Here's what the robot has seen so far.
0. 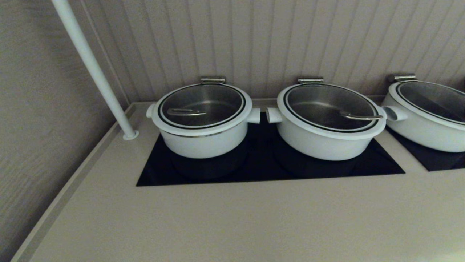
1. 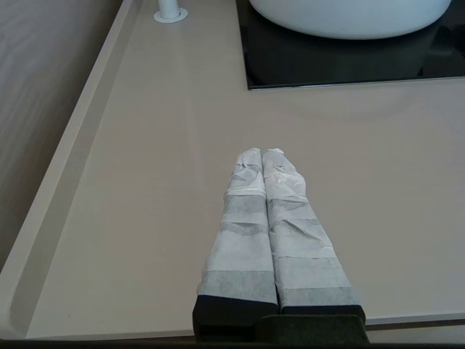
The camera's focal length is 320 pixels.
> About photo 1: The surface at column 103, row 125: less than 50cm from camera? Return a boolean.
true
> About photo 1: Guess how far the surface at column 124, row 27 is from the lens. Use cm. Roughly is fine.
48
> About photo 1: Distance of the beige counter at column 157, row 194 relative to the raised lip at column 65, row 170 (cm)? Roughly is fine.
9
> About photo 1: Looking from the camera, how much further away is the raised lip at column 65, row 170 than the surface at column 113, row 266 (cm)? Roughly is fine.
4
